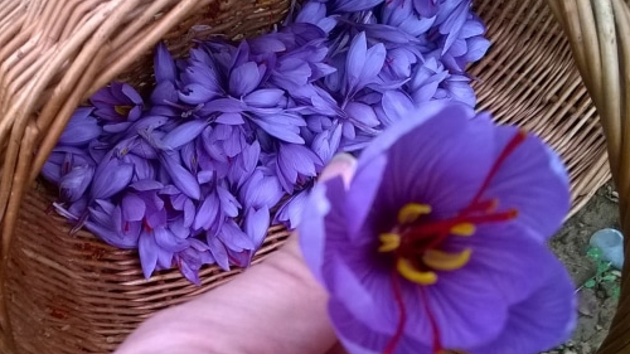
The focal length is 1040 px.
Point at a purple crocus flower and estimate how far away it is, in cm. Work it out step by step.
Position in the image: (444, 242)
Endpoints: (325, 287), (567, 197)
Size in the image = √((567 - 325)² + (287 - 197)²) = 258 px
Real size ≈ 6.0 cm
Distance from the camera = focal length · real size / size in the image = 1040 · 6.0 / 258 = 24.2 cm
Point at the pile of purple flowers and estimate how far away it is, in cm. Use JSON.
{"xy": [277, 100], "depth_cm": 46.5}
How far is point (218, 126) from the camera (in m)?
0.464
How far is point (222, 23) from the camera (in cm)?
46.7
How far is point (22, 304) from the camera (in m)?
0.424
